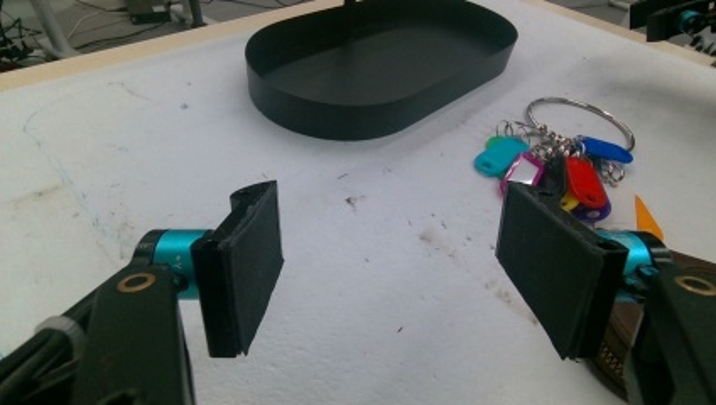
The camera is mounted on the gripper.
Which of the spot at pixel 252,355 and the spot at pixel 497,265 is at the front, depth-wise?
spot at pixel 252,355
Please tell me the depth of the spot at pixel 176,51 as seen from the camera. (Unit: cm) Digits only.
33.9
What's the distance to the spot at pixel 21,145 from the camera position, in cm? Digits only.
23.4
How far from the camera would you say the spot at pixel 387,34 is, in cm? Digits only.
40.6
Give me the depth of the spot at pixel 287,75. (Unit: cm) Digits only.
32.3
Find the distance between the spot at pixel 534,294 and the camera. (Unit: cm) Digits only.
9.1
